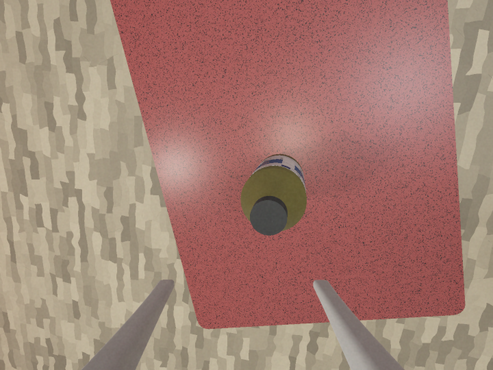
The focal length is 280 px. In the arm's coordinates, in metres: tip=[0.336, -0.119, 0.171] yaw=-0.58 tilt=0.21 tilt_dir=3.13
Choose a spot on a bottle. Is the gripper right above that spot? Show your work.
Bottle: pixel (274, 192)
Going straight down, the gripper lands at: (265, 215)
Offset right in the image: about 0.004 m
Offset up in the image: about 0.014 m
Image right, in the arm's axes = (cos(yaw), sin(yaw)) = (cos(-0.58), sin(-0.58)) = (0.836, -0.548)
Image up, in the arm's axes = (-sin(yaw), cos(yaw)) = (0.548, 0.836)
Move = offset right * image right + offset up * image up = 0.004 * (0.836, -0.548) + 0.014 * (0.548, 0.836) = (0.011, 0.010) m
Target = tip + move = (0.336, -0.119) + (0.011, 0.010) = (0.347, -0.109) m
Length of the move = sqrt(0.011^2 + 0.010^2) = 0.015 m
Lined up (within 0.02 m)? 0.015 < 0.02, so yes
